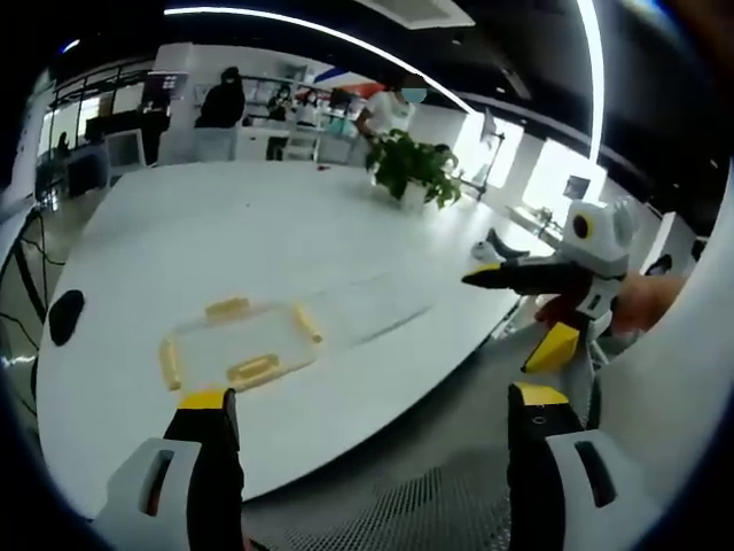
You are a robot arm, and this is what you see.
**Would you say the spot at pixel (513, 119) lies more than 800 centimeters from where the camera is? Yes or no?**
no

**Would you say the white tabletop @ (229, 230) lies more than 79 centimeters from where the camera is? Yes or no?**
no

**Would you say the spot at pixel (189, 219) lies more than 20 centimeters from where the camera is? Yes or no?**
yes

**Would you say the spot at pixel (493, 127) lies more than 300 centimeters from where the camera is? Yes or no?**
no

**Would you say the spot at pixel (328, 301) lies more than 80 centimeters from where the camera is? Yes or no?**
no

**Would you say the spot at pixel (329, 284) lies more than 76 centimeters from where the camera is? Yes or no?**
no

